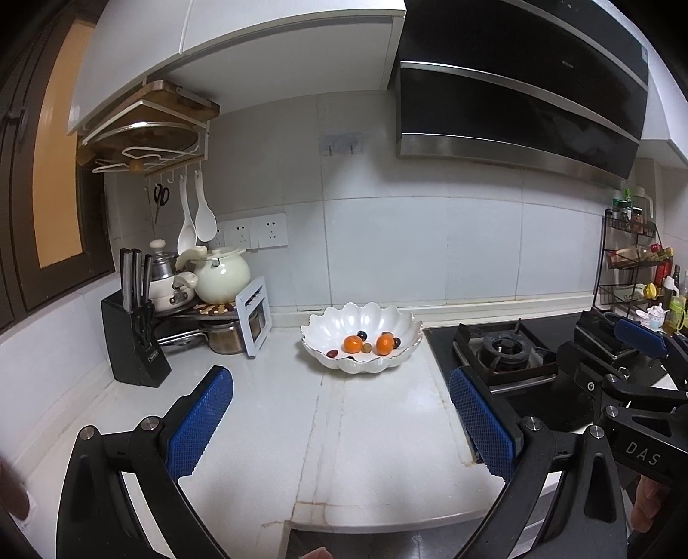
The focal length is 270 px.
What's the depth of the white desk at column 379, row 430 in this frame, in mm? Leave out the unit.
396

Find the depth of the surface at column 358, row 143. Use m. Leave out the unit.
0.611

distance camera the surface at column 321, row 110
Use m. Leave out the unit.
0.583

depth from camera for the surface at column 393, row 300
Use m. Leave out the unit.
0.755

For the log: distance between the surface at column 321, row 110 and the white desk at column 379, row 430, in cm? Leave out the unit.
74.6

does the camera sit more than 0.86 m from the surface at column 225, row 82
no

